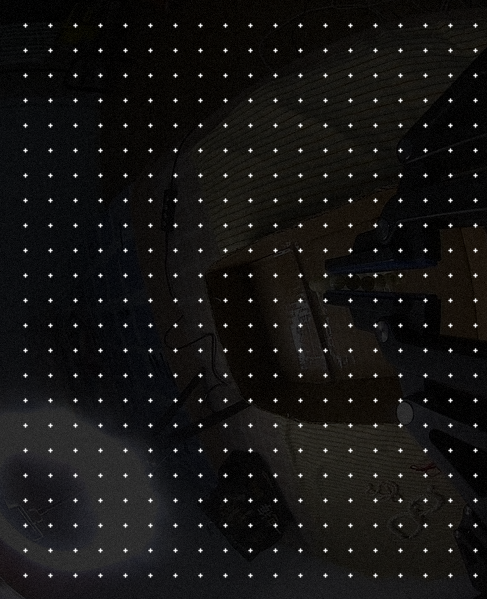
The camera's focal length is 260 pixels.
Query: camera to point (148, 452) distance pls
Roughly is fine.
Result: about 33 cm
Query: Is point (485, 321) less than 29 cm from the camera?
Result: yes
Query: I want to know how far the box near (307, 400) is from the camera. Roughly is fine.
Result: about 27 cm
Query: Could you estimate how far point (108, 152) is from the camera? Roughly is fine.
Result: about 131 cm
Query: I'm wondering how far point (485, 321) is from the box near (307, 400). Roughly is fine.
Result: about 20 cm
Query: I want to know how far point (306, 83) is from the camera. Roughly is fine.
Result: about 20 cm
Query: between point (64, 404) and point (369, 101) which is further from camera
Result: point (64, 404)
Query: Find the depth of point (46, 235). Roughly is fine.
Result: about 119 cm
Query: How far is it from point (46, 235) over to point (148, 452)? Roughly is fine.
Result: about 145 cm
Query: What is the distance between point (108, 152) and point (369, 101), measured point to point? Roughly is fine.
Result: about 167 cm
